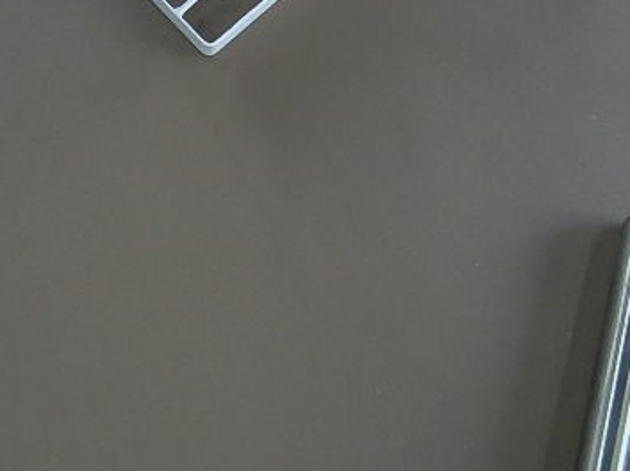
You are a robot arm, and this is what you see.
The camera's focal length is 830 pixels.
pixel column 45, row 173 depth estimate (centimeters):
42.2
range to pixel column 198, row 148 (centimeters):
43.7
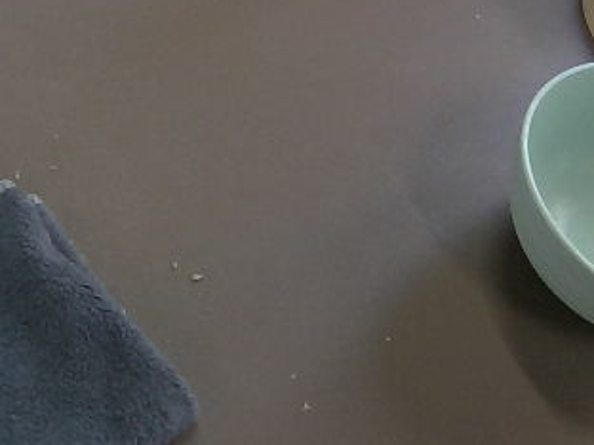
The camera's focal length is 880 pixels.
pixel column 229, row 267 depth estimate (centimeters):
36.5
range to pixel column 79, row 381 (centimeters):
31.3
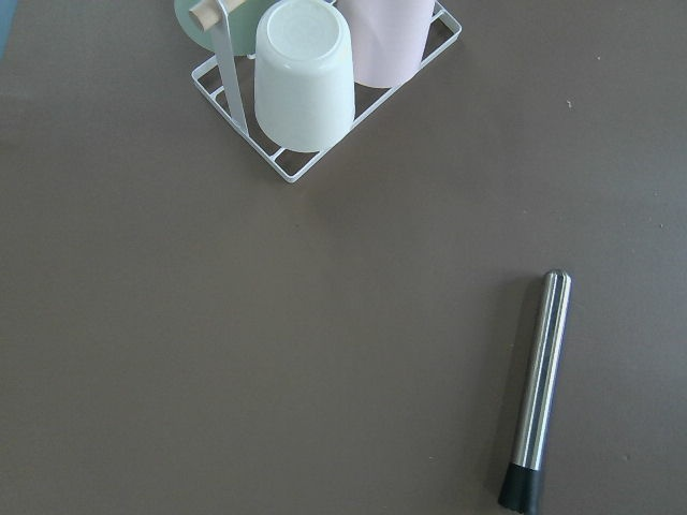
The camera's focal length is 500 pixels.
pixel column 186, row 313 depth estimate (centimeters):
42.5
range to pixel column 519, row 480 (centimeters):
41.1
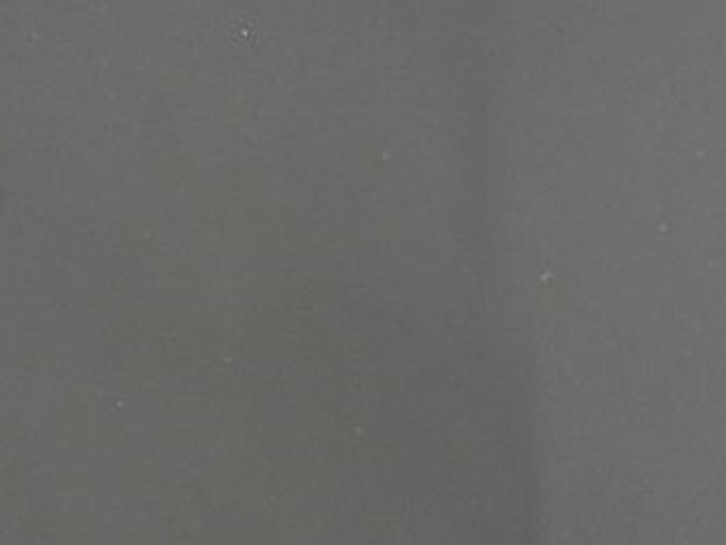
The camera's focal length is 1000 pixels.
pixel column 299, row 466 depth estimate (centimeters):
21.1
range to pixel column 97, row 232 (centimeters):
21.5
